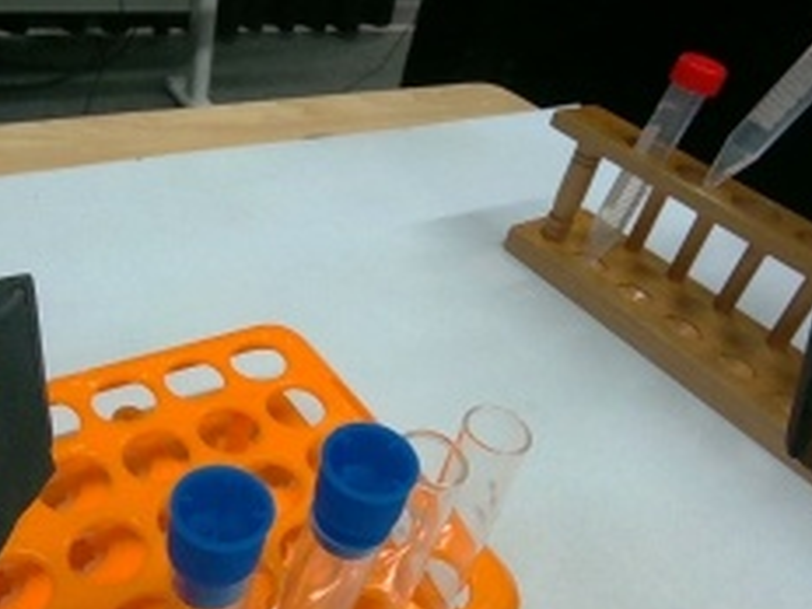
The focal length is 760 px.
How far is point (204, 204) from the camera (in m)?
0.406
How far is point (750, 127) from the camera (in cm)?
33.3
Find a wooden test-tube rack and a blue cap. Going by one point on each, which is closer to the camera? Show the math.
Wooden test-tube rack: at (726, 355), depth ≈ 36.3 cm
Blue cap: at (218, 495), depth ≈ 12.0 cm
Compare the depths: 12.0 < 36.3
Answer: blue cap
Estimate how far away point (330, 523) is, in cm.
12.3
